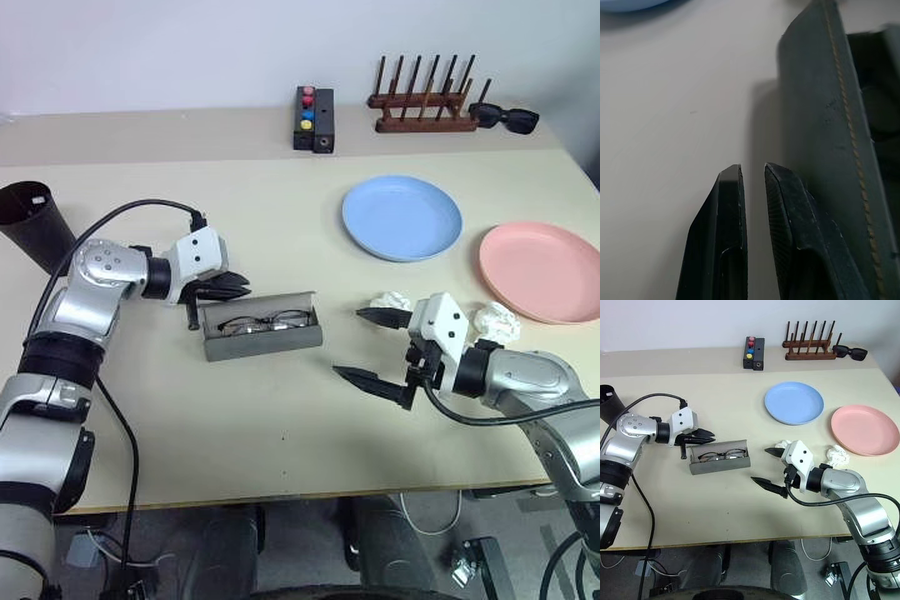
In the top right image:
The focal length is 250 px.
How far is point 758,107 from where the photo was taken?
0.164 m

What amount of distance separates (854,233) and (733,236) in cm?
3.7

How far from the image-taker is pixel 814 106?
10.5 cm

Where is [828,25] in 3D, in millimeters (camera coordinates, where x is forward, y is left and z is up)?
(104, -33, 52)

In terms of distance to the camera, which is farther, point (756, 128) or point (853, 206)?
point (756, 128)

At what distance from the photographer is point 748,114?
0.534 ft

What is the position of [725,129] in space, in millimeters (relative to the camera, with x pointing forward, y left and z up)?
(161, 16, 13)

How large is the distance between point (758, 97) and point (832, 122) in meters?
0.083

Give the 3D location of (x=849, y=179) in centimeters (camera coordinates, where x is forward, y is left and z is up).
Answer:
(8.0, -3.2, -0.9)

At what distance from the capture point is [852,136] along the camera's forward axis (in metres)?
0.083

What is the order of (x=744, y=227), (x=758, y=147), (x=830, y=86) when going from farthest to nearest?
(x=758, y=147) → (x=830, y=86) → (x=744, y=227)

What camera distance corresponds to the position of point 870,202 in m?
0.073

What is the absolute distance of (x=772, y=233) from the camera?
0.257 feet

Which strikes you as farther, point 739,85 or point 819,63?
point 739,85

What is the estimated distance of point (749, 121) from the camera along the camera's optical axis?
160 mm

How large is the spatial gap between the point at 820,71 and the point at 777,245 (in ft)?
0.235

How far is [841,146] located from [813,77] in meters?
0.038

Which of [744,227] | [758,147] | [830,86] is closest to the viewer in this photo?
[744,227]

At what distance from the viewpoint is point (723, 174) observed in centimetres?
8.4

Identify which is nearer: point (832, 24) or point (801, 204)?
point (801, 204)

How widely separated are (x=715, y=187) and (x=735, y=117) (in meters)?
0.093

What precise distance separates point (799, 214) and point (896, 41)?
4.25 inches

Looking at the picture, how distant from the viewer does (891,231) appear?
6.8 cm
